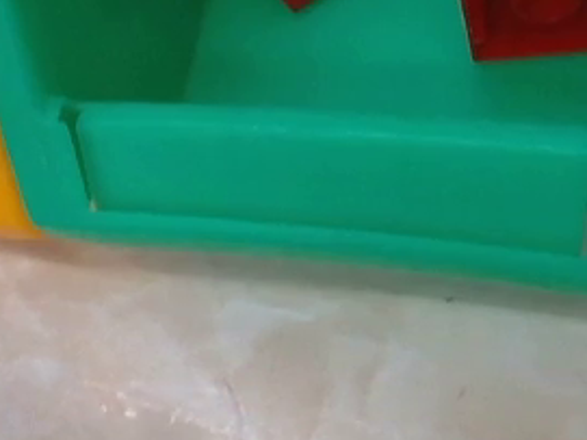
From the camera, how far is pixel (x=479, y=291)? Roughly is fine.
Approx. 17 centimetres.
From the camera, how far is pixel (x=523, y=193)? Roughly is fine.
Approx. 13 centimetres.
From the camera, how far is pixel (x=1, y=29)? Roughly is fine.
Approx. 15 centimetres.
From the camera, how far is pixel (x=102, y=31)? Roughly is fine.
Approx. 17 centimetres.
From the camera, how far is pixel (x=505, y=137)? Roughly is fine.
Approx. 13 centimetres.
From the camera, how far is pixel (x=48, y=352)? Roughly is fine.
Approx. 20 centimetres.
